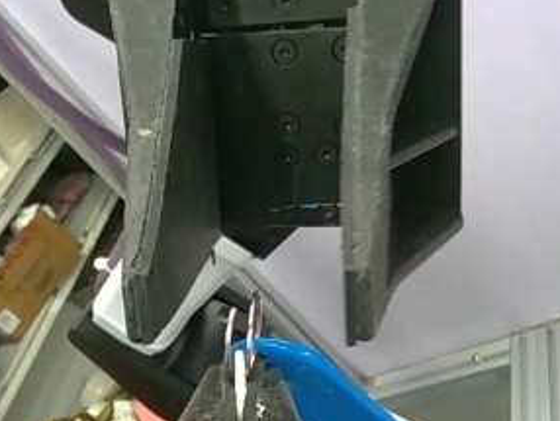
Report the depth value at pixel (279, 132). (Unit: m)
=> Approx. 0.197 m.
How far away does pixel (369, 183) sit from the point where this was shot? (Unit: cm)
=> Approx. 13.7 cm.
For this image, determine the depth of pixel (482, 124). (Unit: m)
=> Approx. 0.677 m.
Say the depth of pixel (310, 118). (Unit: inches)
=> Approx. 7.7 in.
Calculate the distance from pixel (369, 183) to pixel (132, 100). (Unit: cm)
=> Approx. 5.0 cm.
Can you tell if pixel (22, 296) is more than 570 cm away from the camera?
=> No.
